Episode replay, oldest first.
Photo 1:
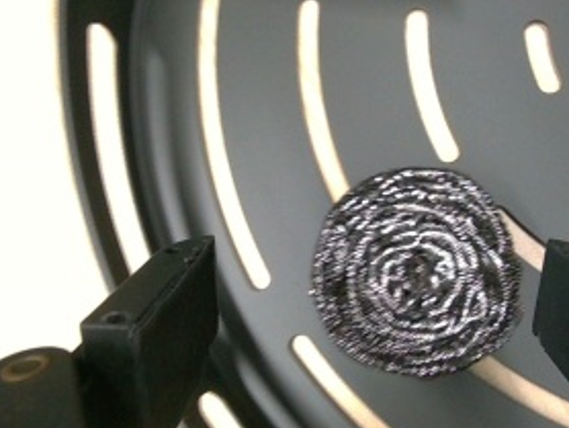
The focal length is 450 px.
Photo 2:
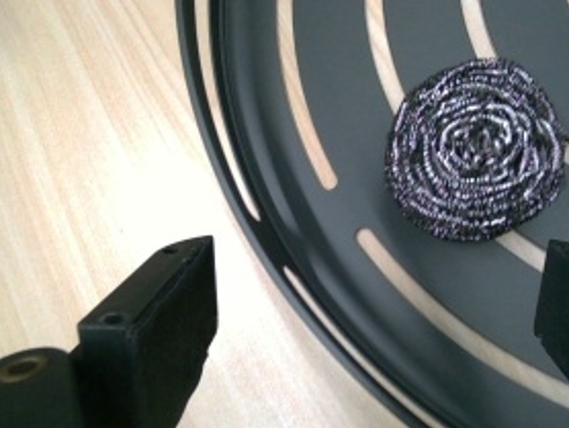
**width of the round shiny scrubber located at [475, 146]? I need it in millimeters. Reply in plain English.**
The real-world width of the round shiny scrubber located at [475, 146] is close to 58 millimetres.

